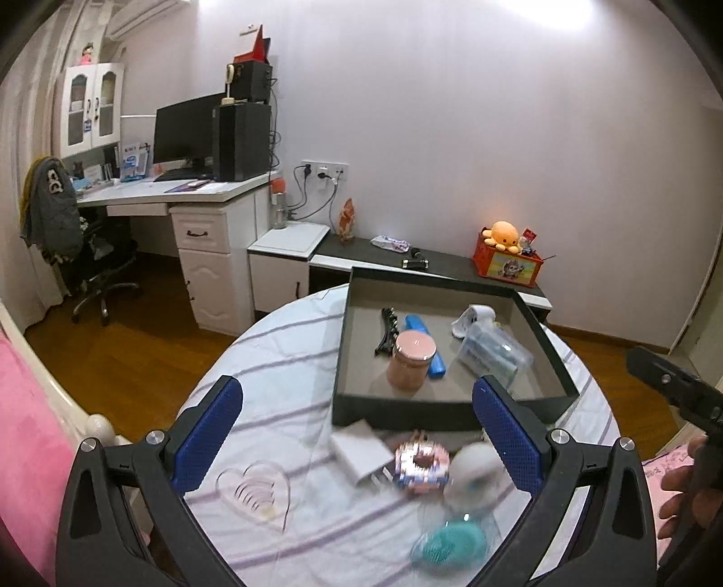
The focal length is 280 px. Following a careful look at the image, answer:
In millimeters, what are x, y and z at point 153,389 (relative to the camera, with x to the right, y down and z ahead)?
(-885, 408, 940)

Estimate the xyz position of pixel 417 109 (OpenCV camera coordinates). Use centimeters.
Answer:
(30.0, -89.4, 108.2)

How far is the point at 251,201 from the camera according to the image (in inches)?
44.82

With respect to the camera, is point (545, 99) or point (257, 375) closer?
point (257, 375)

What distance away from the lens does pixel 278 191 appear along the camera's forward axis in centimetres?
127.8

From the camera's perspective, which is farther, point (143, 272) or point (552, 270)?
point (143, 272)

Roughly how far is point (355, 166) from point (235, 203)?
24.57 inches

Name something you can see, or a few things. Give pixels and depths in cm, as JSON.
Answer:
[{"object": "white charger plug", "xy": [362, 454], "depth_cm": 21.1}]

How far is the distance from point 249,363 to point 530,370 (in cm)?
37.5

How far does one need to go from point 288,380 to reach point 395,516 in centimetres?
18.2

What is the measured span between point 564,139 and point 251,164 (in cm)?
160.4

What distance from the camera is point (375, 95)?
1073mm

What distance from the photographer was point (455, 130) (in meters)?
1.10

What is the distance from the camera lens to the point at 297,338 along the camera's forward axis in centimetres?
35.0

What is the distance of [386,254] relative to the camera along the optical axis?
52.35 inches

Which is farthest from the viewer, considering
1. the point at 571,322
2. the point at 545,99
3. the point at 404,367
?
the point at 571,322

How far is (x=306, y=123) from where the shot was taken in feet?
3.91

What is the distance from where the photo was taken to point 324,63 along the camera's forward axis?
1.00 m
